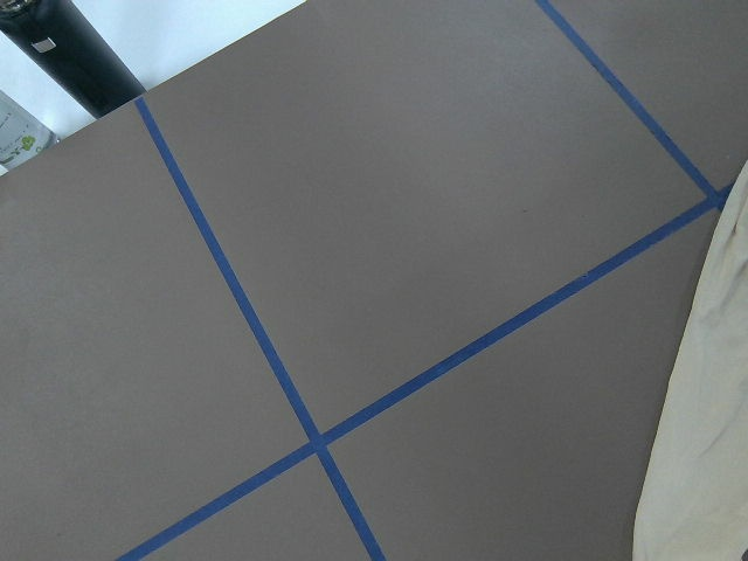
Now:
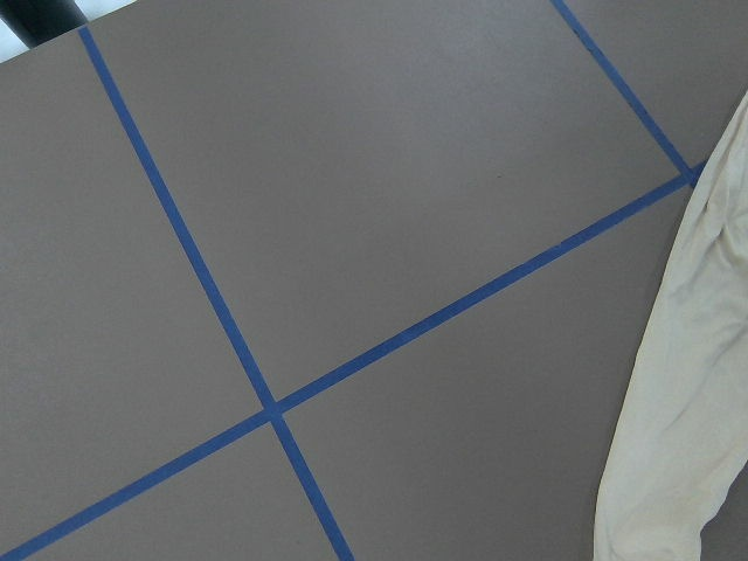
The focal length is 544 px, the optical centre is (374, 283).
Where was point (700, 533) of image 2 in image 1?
[741, 558]
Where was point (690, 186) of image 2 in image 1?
[717, 209]
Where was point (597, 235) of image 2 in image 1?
[624, 263]
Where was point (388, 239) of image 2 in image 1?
[420, 276]
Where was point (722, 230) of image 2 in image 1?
out of view
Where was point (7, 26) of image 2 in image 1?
[74, 100]
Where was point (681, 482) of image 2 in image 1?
[721, 506]
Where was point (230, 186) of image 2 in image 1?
[273, 234]
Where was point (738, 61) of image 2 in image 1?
out of view
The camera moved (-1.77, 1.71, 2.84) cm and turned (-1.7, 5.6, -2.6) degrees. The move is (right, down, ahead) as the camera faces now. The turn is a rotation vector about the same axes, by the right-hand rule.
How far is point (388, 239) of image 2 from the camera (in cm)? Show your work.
Same point in image 1: (420, 276)
Lens distortion: small
Corrected for the turn = (420, 276) rotated by (1.7, -5.6, 2.6) degrees = (367, 261)
Parallax in y = 261 − 239 = 22 px
Pixels from centre = 261 − 283 = -22 px
Depth = (focal length × move down − pixels from centre × move ahead) / parallax = (544 × 1.71 − (-22) × 2.84) / 22 = (930.24 − (-62.48)) / 22 = 992.72 / 22 = 45.1 cm
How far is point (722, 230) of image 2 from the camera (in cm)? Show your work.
Same point in image 1: out of view, so can't triangulate
Depth ≈ 44.8 cm
